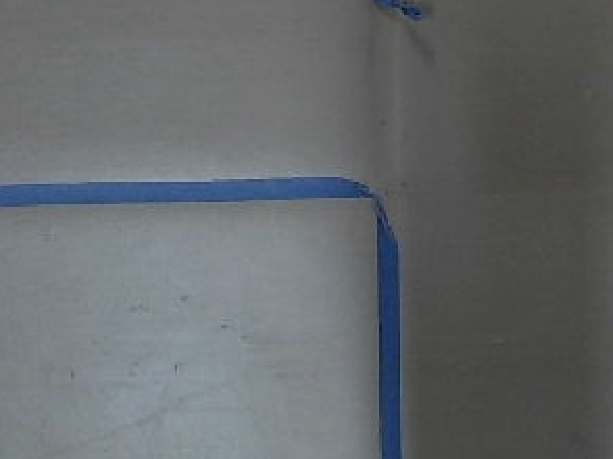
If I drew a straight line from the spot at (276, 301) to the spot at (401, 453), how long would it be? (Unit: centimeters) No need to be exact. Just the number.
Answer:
9
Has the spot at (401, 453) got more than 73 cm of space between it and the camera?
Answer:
no
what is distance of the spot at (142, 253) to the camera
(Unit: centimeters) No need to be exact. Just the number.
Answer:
46
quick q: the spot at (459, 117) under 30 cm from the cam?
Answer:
no
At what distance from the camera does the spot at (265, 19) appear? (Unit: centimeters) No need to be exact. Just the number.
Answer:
44
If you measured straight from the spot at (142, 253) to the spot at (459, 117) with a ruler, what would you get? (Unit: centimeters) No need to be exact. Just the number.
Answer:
16
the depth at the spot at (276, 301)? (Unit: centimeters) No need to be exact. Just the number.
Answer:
46
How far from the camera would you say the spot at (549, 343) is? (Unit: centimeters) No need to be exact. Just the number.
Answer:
45
